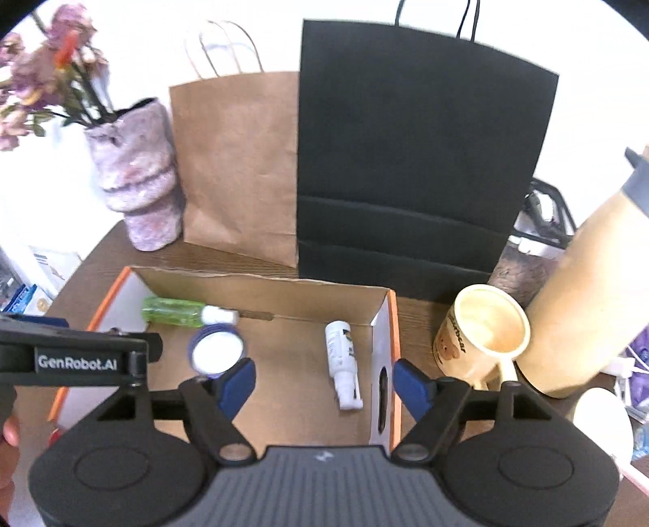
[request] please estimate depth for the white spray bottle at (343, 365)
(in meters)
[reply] About 0.302 m from the camera.
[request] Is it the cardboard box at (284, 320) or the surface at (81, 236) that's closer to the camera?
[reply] Should be the cardboard box at (284, 320).
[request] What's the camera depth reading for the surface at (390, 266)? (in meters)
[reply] Estimated at 0.373 m.
